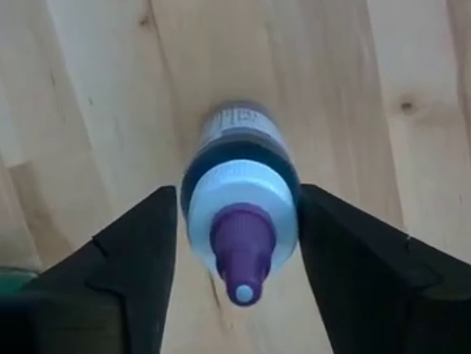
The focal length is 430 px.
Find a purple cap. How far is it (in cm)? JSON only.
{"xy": [241, 228], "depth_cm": 8.8}
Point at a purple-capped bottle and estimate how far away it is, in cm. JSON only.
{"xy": [241, 177], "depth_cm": 9.4}
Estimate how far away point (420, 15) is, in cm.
17.7
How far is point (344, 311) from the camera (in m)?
0.081
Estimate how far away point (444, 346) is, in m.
0.053
